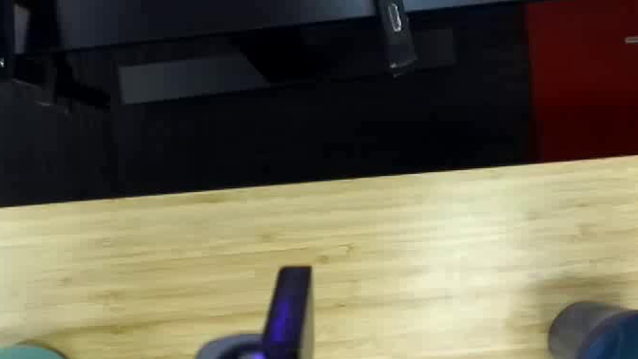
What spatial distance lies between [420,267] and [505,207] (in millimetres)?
80

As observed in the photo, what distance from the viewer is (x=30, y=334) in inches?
21.67

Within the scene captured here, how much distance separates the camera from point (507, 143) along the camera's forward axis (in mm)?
1357

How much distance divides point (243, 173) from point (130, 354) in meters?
0.86

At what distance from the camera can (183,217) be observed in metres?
0.54

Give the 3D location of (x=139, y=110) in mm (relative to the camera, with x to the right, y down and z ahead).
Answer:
(-349, -134, 1408)

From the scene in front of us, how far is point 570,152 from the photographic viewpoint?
1347 millimetres

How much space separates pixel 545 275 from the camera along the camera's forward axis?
0.53 m

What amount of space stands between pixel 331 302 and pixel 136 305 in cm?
14.9

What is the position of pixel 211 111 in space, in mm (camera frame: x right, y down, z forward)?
(-208, -132, 1398)

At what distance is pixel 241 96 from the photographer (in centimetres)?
139.5

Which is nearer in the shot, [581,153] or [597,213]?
[597,213]

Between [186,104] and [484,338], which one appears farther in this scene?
[186,104]

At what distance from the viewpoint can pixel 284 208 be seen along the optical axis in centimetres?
53.7

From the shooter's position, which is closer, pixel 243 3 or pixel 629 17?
pixel 243 3

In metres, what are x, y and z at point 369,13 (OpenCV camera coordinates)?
(0.040, -0.129, 0.546)

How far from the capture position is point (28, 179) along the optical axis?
142.4 cm

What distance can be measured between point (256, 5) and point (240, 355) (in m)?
0.47

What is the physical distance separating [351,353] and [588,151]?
0.97 metres

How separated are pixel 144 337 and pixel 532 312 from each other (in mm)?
301

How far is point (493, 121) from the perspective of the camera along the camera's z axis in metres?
1.36
